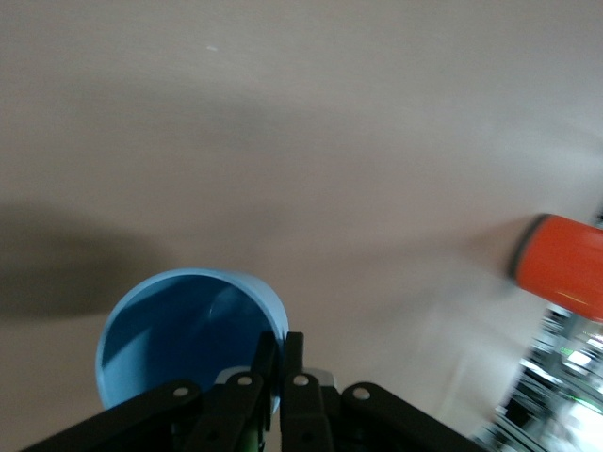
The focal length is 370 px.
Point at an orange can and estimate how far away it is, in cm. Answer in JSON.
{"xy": [558, 259], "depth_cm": 71.9}
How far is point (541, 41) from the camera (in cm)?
52.3
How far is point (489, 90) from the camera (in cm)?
48.8
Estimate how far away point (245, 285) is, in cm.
17.9
